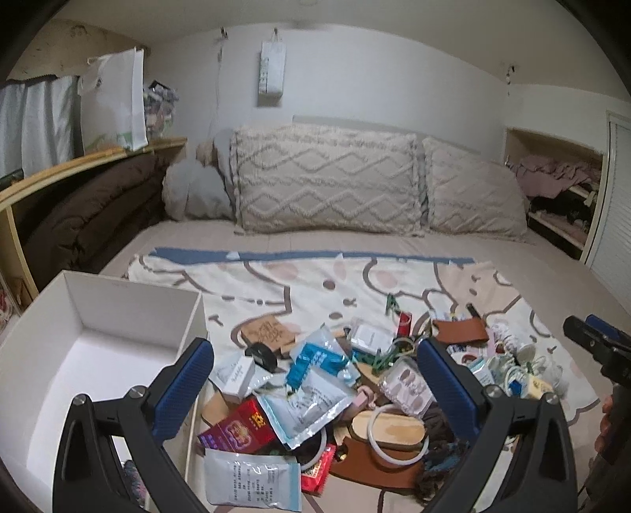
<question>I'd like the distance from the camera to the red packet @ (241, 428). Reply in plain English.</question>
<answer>Maybe 21.1 centimeters.</answer>
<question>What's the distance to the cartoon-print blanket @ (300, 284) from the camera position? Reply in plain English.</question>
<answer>Maybe 49.3 centimeters.</answer>
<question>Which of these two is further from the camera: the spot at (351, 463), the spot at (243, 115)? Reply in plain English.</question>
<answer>The spot at (243, 115) is farther.</answer>
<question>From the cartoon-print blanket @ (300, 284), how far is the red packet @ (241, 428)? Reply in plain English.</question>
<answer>About 31.9 centimeters apart.</answer>
